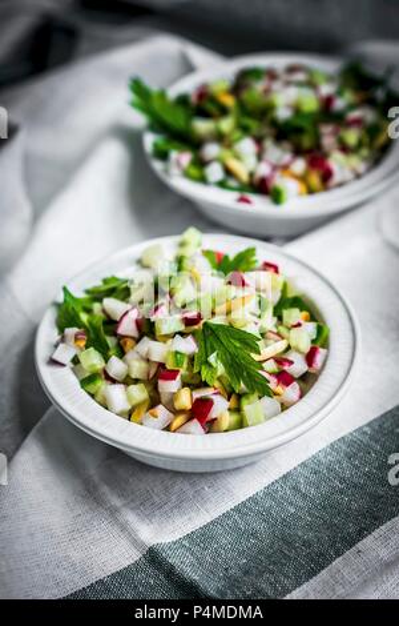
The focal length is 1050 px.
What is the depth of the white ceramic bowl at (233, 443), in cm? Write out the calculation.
Edges: (34, 352), (359, 352)
Physical size ≈ 14.9 cm
Apparent size = 359 − 34 = 325 px
Distance = focal length × physical size ÷ apparent size = 1050 × 14.9 ÷ 325 = 48.1 cm
